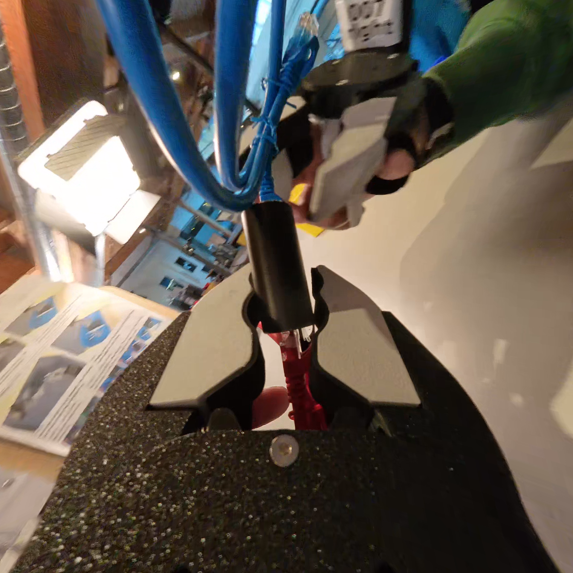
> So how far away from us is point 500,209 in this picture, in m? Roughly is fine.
about 0.22 meters
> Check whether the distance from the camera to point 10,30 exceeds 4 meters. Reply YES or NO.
NO
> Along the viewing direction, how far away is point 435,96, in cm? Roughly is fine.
about 19 centimeters
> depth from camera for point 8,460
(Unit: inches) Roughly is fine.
about 15 inches
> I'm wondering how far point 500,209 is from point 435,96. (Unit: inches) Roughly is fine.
about 4 inches
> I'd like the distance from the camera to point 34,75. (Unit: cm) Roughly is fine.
about 190 centimeters
